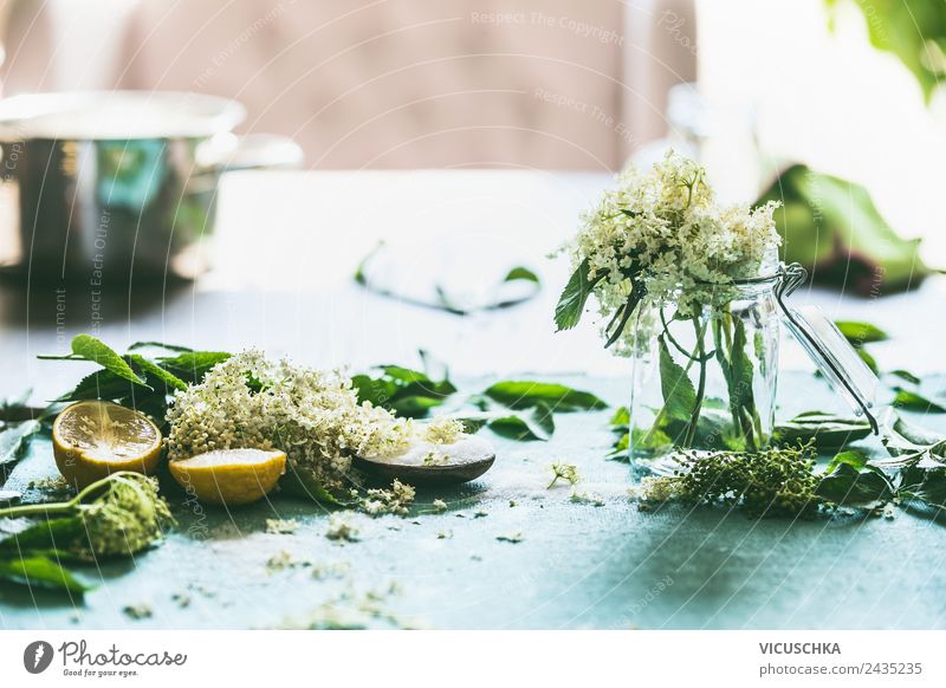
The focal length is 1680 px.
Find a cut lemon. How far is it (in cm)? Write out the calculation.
Location: (229, 474)
Opposite edges: (174, 478), (285, 471)
Size in pixels = √((285 − 174)² + (478 − 471)²) = 111 px
Actual size ≈ 6.1 cm
Distance from the camera = focal length × actual size ÷ size in pixels = 1680 × 6.1 ÷ 111 = 92.3 cm
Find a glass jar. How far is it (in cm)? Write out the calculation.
Location: (704, 370)
Opposite edges: (645, 472), (768, 261)
Size in pixels = √((768 − 645)² + (472 − 261)²) = 244 px
Actual size ≈ 14.1 cm
Distance from the camera = focal length × actual size ÷ size in pixels = 1680 × 14.1 ÷ 244 = 97.1 cm
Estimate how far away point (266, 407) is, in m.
0.960
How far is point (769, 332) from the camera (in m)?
0.971
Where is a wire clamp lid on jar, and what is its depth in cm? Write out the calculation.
Location: (828, 346)
Opposite edges: (778, 267), (879, 433)
Size in pixels = √((879 − 778)² + (433 − 267)²) = 194 px
Actual size ≈ 11.1 cm
Distance from the camera = focal length × actual size ÷ size in pixels = 1680 × 11.1 ÷ 194 = 96.1 cm
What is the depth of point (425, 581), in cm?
85.3
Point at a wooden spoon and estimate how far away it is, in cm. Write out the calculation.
Location: (433, 462)
Opposite edges: (355, 467), (494, 456)
Size in pixels = √((494 − 355)² + (467 − 456)²) = 139 px
Actual size ≈ 8.0 cm
Distance from the camera = focal length × actual size ÷ size in pixels = 1680 × 8.0 ÷ 139 = 96.7 cm
